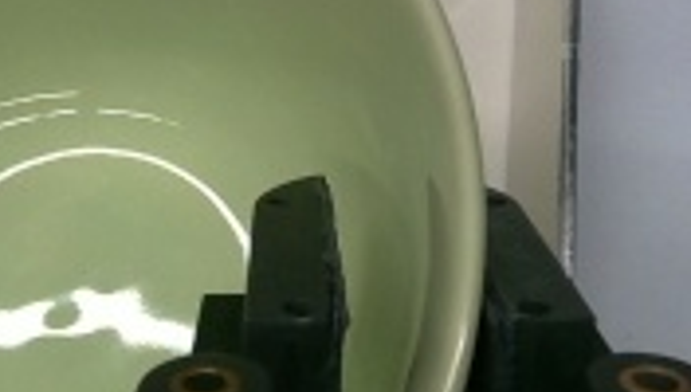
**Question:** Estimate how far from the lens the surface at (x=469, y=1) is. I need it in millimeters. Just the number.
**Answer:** 158

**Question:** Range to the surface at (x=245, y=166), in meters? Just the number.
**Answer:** 0.122

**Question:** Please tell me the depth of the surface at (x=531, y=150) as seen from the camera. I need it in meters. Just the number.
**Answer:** 0.137

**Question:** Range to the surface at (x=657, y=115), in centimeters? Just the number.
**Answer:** 14.9

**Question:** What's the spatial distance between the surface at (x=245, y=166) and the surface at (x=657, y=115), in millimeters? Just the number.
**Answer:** 73

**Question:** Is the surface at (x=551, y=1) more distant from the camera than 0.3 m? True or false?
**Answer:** false

